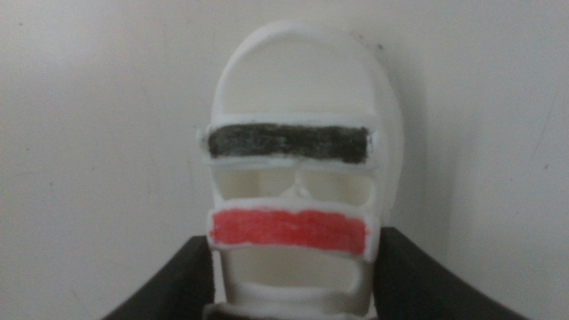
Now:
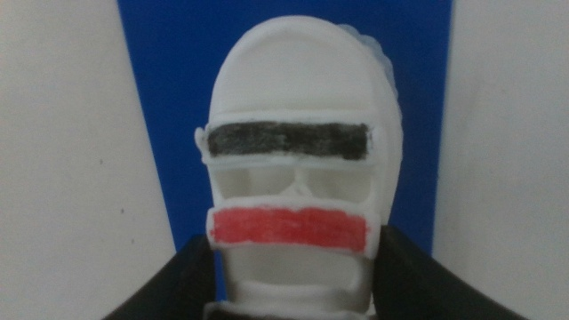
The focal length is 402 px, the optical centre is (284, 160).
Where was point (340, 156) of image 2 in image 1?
moved
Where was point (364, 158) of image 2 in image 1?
moved
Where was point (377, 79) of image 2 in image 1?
moved
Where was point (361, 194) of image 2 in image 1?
moved
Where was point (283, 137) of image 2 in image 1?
moved
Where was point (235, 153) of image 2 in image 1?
moved
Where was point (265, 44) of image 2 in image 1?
moved
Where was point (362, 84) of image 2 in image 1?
moved
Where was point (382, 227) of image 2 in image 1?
on the gripper
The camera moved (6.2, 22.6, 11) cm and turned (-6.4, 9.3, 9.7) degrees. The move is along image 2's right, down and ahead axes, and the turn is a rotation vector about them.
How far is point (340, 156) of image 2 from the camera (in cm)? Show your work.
Same point in image 1: it moved, so can't triangulate
Depth by eye: about 10.4 cm
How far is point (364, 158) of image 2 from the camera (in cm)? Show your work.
Same point in image 1: it moved, so can't triangulate
Depth by eye: about 10.4 cm
